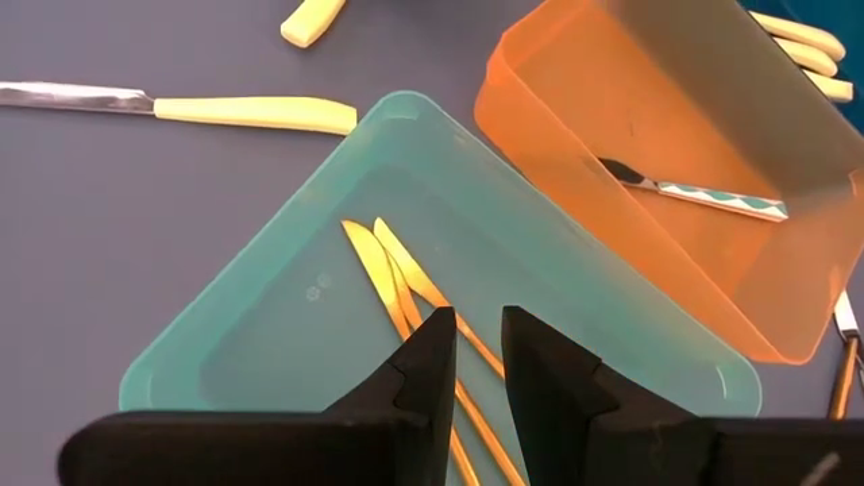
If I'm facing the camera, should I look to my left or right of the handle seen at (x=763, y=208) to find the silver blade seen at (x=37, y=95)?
Right.
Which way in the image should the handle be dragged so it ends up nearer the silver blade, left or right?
Left.
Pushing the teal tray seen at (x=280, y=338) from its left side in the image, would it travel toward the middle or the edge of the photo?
The middle.
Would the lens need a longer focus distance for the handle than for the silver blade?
Yes.
